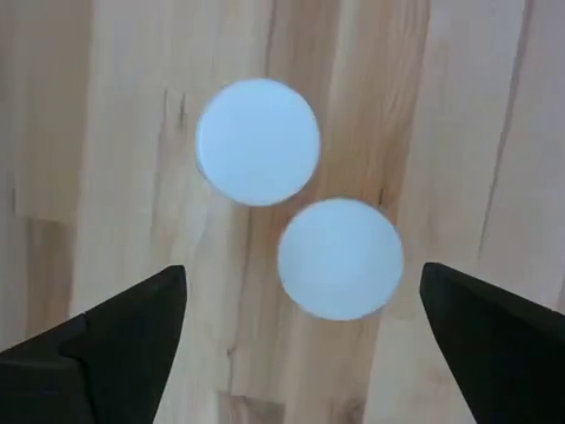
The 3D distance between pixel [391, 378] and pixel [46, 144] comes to 23 cm.
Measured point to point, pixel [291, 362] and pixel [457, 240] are 11 cm apart.
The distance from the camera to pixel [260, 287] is 21 cm.
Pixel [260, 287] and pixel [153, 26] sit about 15 cm from each other.
